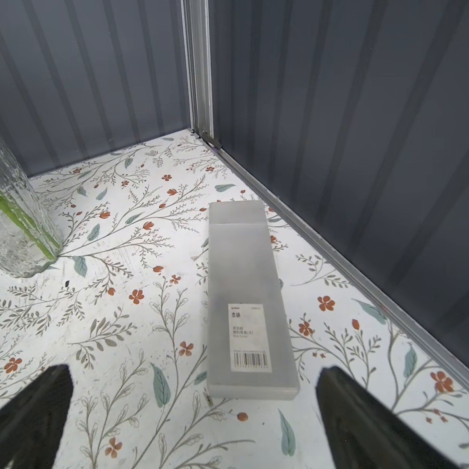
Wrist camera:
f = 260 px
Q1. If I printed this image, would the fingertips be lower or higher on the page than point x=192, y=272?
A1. lower

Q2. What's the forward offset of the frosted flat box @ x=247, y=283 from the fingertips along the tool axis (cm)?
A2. 14.8 centimetres

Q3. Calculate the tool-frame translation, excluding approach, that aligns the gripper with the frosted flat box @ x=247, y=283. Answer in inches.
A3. right: 1.9 inches; down: 2.9 inches

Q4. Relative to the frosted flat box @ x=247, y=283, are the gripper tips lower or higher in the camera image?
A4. lower

